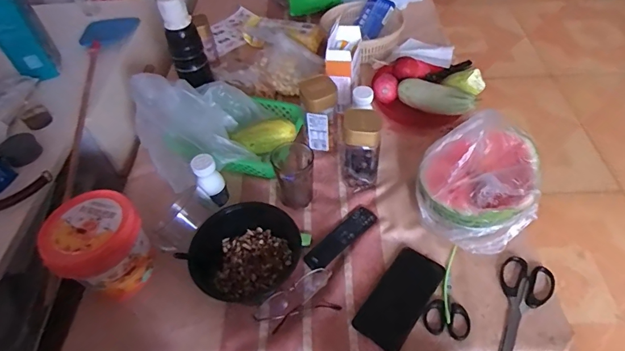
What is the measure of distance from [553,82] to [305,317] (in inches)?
55.34

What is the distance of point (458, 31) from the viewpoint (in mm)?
1717

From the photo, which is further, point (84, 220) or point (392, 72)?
point (392, 72)

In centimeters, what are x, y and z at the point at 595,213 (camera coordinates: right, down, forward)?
(82.2, 11.0, 117.8)

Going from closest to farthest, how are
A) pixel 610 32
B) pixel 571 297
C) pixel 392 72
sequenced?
pixel 392 72 → pixel 571 297 → pixel 610 32

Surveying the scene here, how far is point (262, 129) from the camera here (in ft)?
2.441

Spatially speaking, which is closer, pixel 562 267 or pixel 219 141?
pixel 219 141

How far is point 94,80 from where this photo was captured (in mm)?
821

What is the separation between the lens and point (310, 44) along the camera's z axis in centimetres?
105.0

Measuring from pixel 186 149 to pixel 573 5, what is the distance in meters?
2.000

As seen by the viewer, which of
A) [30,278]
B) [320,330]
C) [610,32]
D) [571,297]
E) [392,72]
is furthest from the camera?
[610,32]

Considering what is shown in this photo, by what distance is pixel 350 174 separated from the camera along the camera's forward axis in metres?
0.746

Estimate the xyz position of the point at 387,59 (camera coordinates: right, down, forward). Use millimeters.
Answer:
(188, -290, 1013)

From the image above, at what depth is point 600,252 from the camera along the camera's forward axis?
1.123m

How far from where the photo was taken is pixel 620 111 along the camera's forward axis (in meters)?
1.410

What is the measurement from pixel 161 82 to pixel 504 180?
24.24 inches

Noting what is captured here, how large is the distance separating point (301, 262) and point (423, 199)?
22.4 cm

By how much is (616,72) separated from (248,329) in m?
1.691

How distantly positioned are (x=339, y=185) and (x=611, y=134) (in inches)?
44.75

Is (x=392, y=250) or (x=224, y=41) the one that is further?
(x=224, y=41)

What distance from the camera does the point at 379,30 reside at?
1043 millimetres

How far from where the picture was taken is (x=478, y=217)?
582 millimetres

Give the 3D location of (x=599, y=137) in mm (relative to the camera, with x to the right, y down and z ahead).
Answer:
(966, -129, 1366)
